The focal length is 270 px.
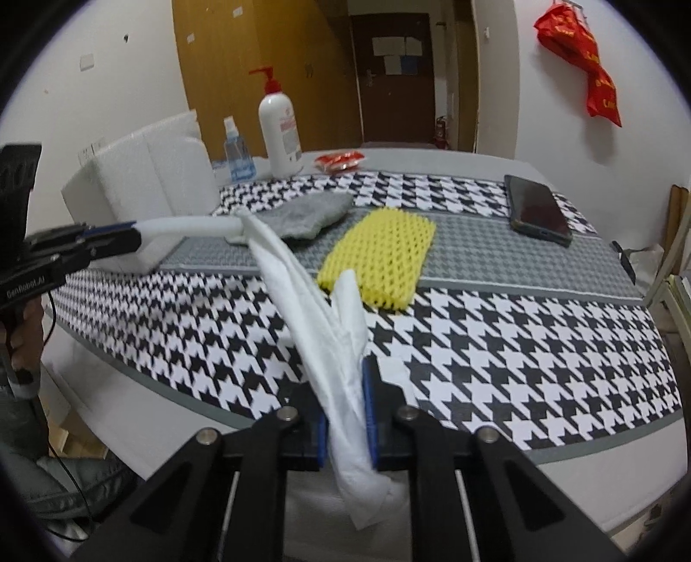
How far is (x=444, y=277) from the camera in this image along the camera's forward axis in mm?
195

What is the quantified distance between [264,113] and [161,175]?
181mm

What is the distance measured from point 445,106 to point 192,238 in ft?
12.553

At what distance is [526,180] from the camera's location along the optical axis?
0.304 m

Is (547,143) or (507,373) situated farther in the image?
(547,143)

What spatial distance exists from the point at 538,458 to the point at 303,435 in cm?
12.4

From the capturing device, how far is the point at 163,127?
21.8 cm

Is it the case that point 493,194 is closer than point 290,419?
No

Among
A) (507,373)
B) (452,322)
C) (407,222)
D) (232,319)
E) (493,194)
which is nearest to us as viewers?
(507,373)

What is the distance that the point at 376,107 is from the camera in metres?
3.018

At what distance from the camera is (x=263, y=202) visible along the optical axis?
1.116 feet

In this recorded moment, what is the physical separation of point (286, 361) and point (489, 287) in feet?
0.512

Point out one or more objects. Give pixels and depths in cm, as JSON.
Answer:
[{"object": "small spray bottle", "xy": [236, 151], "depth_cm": 40.5}, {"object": "strip", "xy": [190, 227], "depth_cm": 16.1}, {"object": "white cloth", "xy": [311, 311], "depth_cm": 9.6}]

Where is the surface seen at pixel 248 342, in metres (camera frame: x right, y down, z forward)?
(-0.067, 0.033, 0.172)

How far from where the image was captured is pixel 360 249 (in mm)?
198

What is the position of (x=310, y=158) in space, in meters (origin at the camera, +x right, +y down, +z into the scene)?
(-0.072, -0.273, 0.479)

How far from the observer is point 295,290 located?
9.7 cm

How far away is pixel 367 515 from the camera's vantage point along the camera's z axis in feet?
0.244
